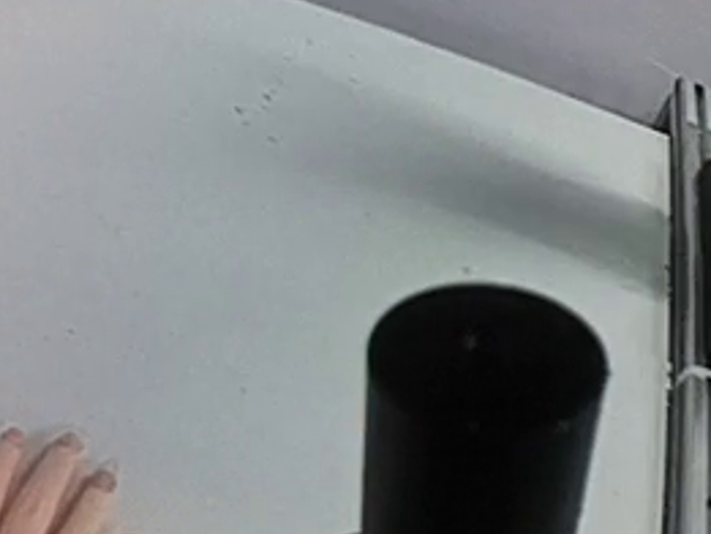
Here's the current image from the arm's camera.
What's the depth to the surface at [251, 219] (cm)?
52.6cm
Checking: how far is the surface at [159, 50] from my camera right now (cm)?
62.1cm
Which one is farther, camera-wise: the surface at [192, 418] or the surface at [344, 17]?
The surface at [344, 17]
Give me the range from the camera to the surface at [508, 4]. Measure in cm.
69.7cm
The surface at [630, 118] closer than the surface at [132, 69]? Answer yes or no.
No
